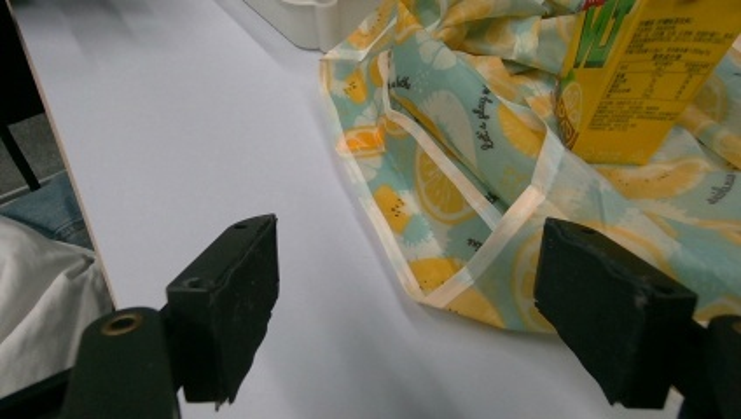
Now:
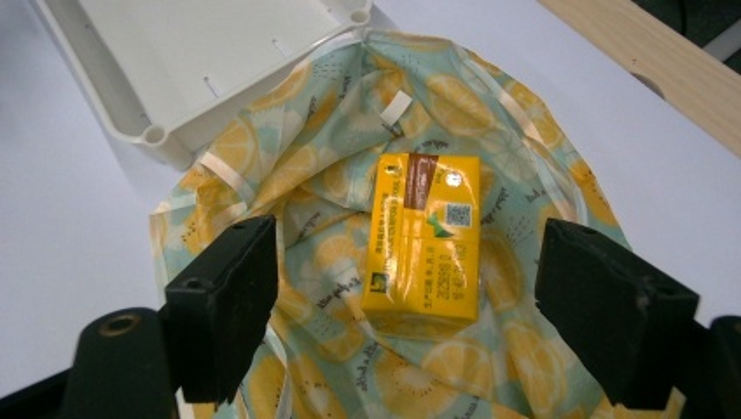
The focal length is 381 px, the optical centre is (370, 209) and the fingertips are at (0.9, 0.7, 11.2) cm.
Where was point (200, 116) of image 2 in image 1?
out of view
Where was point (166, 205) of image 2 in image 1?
[334, 53]
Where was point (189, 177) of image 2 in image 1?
[353, 36]
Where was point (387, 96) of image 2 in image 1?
out of view
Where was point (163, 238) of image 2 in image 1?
[329, 85]
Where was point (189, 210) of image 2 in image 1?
[351, 67]
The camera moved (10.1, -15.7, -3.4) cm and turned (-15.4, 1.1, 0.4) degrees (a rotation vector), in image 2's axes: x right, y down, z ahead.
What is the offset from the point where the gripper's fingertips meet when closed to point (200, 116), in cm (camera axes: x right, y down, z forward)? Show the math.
Same point in image 1: out of view, so can't triangulate
Estimated depth: about 24.7 cm
Right of the camera = (x - centre x) * depth / focal length = (200 - 370) * 24.7 / 381 = -11.0 cm
Down from the camera = (y - centre y) * depth / focal length = (116 - 209) * 24.7 / 381 = -6.0 cm
Offset = (right, down, depth) - fingertips = (-11.0, -6.0, 24.7) - (0.9, 0.7, 11.2) = (-11.9, -6.7, 13.5) cm
Between the fingers? no
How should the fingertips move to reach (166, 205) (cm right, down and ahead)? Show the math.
Same point in image 1: (334, 53)
Lens distortion: small
Without the rotation = (334, 53) rotated by (15.4, -1.1, -0.4) degrees = (318, -85)
Parallax in y = -85 - 205 = -290 px
Pixels from centre = -85 - 209 = -294 px
Depth = (focal length * move down - pixels from centre * move ahead) / parallax = (381 * (-15.7) - (-294) * (-3.4)) / (-290) = (-5981.7 - 999.6) / (-290) = -6981.3 / (-290) = 24.1 cm
Right of the camera = (x - centre x) * depth / focal length = (166 - 370) * 24.1 / 381 = -12.9 cm
Down from the camera = (y - centre y) * depth / focal length = (205 - 209) * 24.1 / 381 = -0.3 cm
Offset = (right, down, depth) - fingertips = (-12.9, -0.3, 24.1) - (0.9, 0.7, 11.2) = (-13.8, -1.0, 12.9) cm
Between the fingers? no
